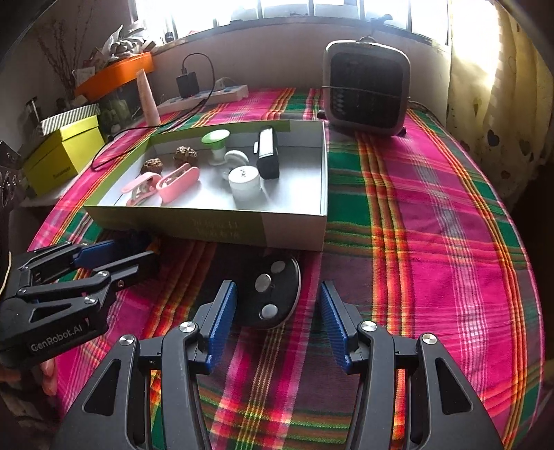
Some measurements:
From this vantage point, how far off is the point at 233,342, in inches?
4.3 in
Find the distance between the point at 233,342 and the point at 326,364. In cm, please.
5.4 cm
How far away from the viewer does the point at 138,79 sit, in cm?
29.5 cm
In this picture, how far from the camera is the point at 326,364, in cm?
9.7 cm
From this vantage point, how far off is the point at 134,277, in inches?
4.3 in
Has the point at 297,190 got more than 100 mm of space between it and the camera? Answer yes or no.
yes
